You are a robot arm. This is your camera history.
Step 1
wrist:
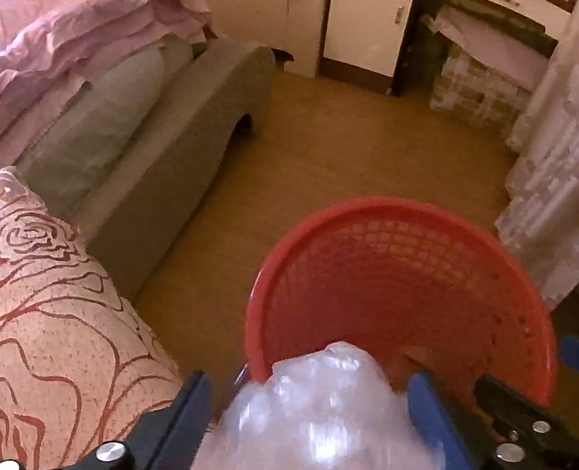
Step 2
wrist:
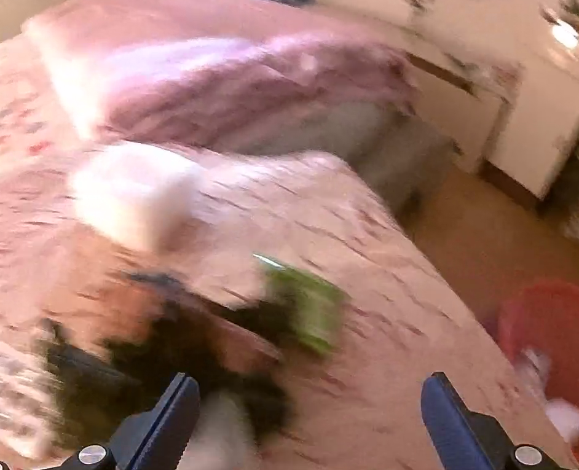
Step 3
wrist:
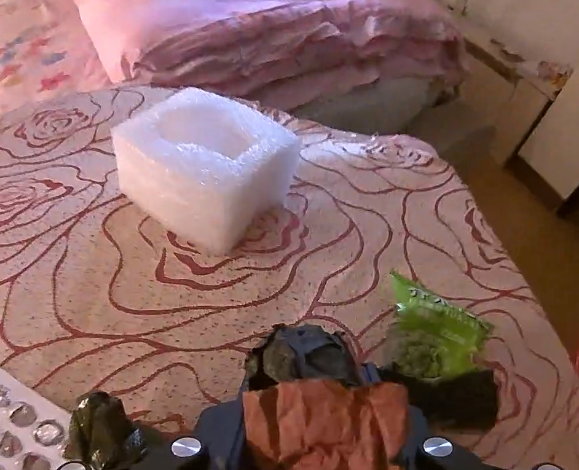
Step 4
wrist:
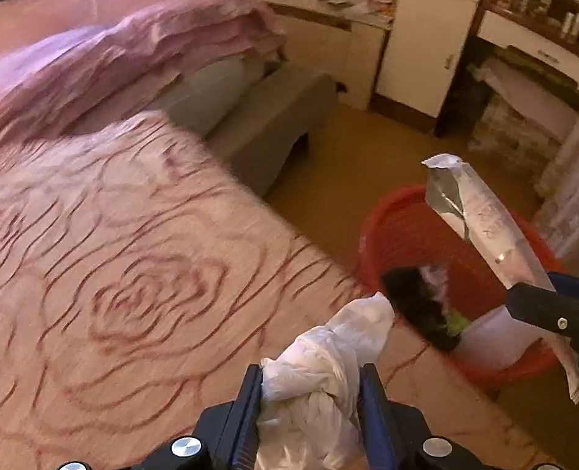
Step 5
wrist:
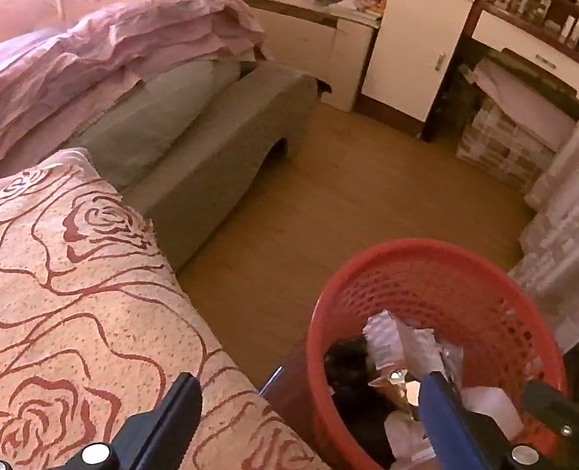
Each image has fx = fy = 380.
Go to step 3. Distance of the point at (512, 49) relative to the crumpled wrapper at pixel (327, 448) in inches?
About 71.3 inches
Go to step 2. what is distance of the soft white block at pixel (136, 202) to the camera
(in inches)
About 9.0 inches
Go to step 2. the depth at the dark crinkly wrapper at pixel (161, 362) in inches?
About 5.5 inches
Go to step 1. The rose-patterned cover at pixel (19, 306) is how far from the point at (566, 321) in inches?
About 43.1 inches
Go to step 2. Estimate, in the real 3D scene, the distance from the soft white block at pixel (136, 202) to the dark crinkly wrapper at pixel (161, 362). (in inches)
About 4.8 inches
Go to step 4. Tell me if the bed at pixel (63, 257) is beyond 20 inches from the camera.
No
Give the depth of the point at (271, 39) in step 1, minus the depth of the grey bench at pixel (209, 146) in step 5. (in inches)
22.3 inches
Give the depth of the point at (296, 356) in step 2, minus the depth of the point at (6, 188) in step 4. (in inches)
-1.6 inches
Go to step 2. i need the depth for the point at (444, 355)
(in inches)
About 8.5 inches
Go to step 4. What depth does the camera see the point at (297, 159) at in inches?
About 49.6 inches
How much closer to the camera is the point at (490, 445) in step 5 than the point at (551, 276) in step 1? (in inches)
24.0 inches
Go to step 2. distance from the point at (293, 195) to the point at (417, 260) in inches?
About 4.5 inches
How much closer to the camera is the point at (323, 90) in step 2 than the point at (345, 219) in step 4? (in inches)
12.2 inches
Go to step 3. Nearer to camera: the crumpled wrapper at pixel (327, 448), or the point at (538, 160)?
The crumpled wrapper at pixel (327, 448)
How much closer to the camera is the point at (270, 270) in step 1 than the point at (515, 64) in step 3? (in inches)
37.6 inches
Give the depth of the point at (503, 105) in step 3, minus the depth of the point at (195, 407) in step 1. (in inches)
47.2 inches
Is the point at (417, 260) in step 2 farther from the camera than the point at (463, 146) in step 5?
No
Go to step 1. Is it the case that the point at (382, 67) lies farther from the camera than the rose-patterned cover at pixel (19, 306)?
Yes
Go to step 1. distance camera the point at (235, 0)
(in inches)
About 50.2 inches
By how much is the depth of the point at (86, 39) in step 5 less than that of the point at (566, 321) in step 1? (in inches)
10.2 inches
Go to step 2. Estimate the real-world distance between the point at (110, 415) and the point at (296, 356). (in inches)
About 4.4 inches
